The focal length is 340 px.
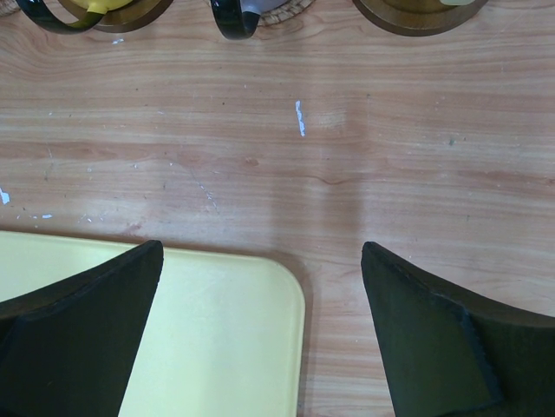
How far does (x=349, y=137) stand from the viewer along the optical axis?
243mm

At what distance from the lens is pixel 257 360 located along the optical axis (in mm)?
254

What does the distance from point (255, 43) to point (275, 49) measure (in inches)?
0.62

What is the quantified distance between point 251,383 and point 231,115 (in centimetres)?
20.3

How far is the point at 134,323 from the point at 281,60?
0.665 ft

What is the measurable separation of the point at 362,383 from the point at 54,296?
9.10 inches

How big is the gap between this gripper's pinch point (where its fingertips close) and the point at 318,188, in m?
0.11

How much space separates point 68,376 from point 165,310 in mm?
187

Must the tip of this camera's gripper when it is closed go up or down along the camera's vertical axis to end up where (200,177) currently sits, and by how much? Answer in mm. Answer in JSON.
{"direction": "up", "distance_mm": 41}

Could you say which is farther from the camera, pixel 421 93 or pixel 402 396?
pixel 421 93

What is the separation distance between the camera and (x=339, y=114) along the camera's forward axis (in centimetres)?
24.3

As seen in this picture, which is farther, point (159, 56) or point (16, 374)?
point (159, 56)

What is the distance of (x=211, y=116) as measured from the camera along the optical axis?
25.5cm

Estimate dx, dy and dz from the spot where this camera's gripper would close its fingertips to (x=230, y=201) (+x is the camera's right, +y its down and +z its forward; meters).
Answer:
(-0.027, -0.023, 0.106)

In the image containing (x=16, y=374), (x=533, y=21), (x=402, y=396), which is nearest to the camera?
(x=16, y=374)

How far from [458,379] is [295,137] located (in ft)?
0.65

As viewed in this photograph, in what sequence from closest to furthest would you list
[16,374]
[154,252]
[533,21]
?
[16,374] < [154,252] < [533,21]

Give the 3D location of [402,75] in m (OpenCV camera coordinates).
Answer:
(0.090, -0.093, 0.237)

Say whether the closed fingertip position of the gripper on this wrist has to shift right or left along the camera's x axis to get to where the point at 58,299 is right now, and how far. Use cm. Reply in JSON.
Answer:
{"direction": "left", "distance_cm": 4.7}

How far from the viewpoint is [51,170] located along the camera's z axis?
27.2 cm

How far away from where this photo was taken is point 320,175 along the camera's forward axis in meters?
0.25

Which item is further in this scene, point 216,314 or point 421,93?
point 216,314

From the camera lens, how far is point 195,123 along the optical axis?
0.841ft

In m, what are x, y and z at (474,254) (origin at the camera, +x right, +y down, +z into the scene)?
(0.141, 0.034, 0.235)

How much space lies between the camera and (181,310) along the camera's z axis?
0.26 m

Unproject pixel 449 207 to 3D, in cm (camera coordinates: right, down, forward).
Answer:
(12.3, 0.1, 23.6)

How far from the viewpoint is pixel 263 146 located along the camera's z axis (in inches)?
9.88
